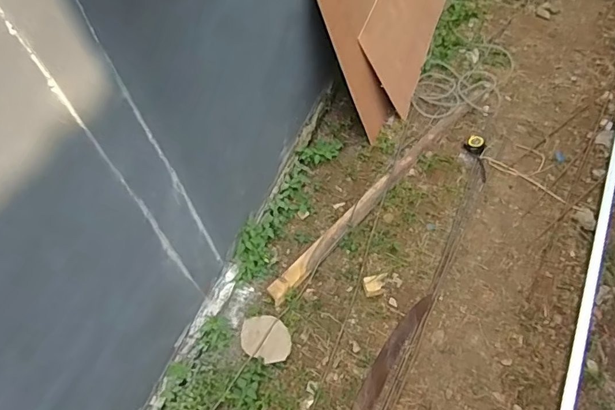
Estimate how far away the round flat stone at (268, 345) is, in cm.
135.3
